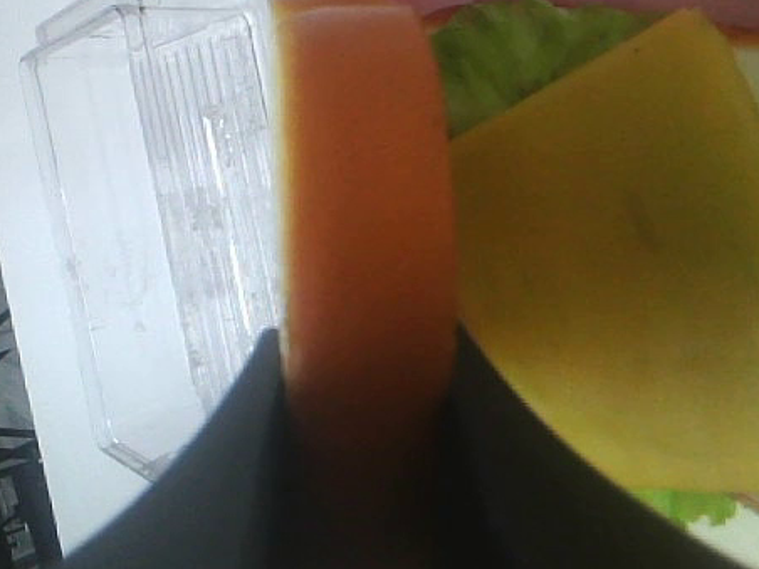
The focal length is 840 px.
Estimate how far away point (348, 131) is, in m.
0.090
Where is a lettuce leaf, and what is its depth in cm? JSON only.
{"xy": [502, 49], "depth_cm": 17.4}
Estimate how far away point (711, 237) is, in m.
0.141
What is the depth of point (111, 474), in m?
0.565
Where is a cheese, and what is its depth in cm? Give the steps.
Location: (655, 292)
Edge pixels: (547, 87), (751, 490)
Size in the image = √((751 − 547)² + (490 − 87)²) = 452 px
Actual size ≈ 7.8 cm
Distance from the camera = focal length × actual size ÷ size in the image = 840 × 7.8 ÷ 452 = 14.5 cm
